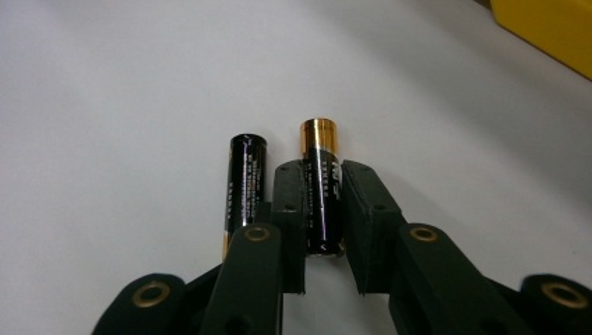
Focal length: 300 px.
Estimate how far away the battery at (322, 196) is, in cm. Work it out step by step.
True size ≈ 4.0 cm
Edges: (318, 118), (326, 255)
Apparent size = √((326 - 318)² + (255 - 118)²) = 137 px
Depth = focal length · true size / apparent size = 300 · 4.0 / 137 = 8.8 cm
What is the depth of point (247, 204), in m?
0.096
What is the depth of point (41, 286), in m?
0.106
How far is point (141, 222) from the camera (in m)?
0.113
